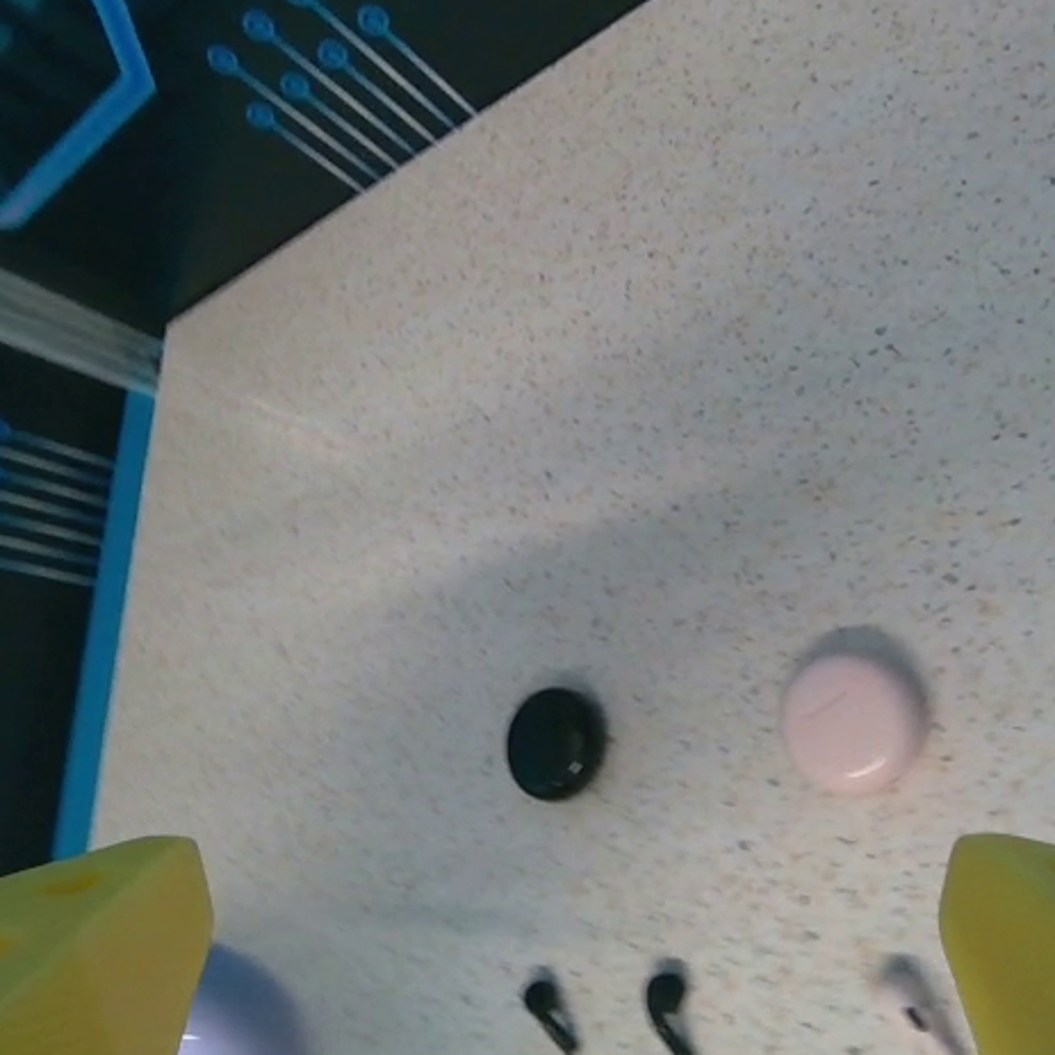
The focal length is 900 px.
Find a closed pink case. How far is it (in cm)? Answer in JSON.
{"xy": [855, 716], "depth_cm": 30.1}
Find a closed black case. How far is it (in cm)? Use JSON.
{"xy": [557, 743], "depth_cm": 37.9}
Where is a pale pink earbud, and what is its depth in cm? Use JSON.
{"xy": [921, 1012], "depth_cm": 28.0}
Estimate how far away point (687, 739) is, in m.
0.361
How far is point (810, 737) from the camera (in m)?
0.310
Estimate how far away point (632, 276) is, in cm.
44.7
